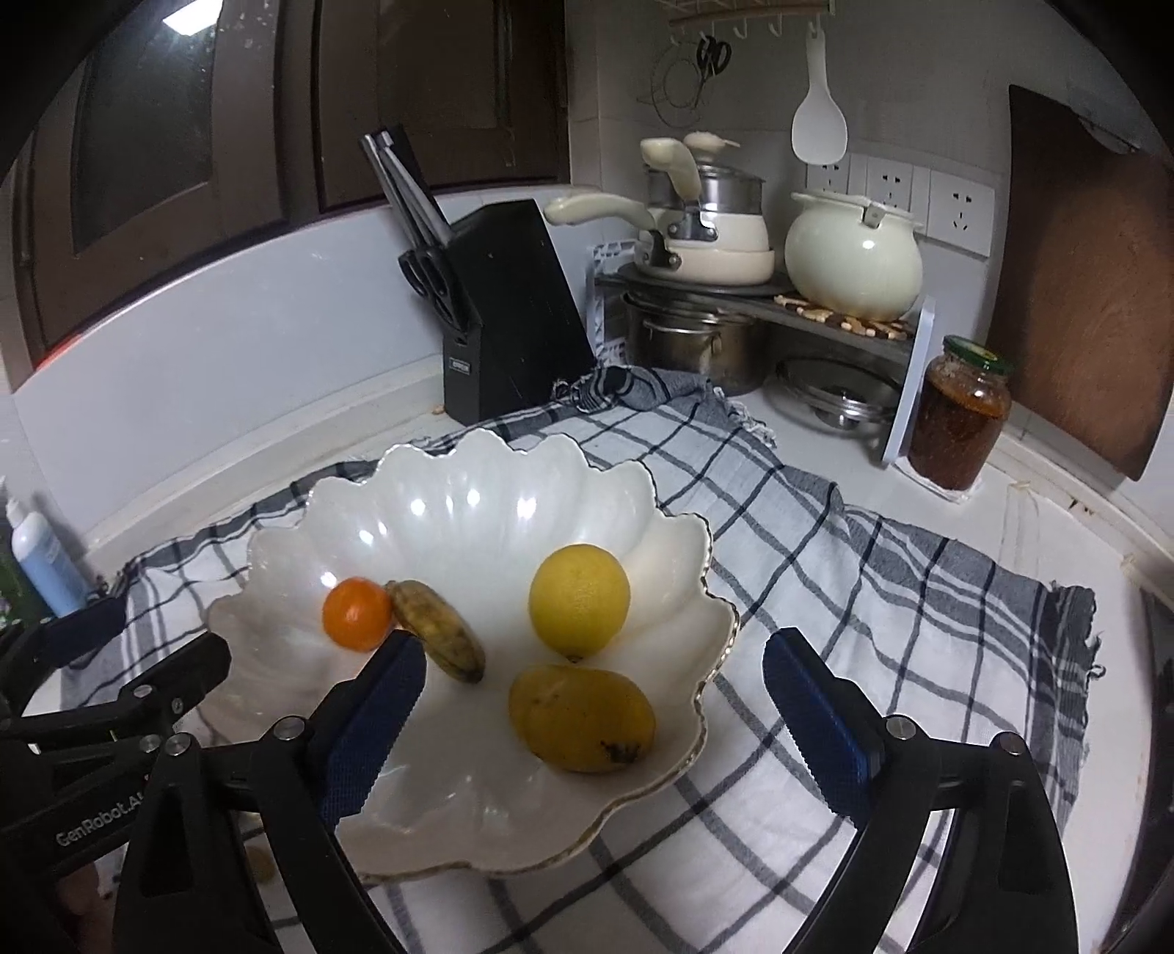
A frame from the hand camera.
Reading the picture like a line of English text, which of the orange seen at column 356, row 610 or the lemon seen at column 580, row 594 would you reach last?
The lemon.

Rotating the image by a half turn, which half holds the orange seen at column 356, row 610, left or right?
Right.

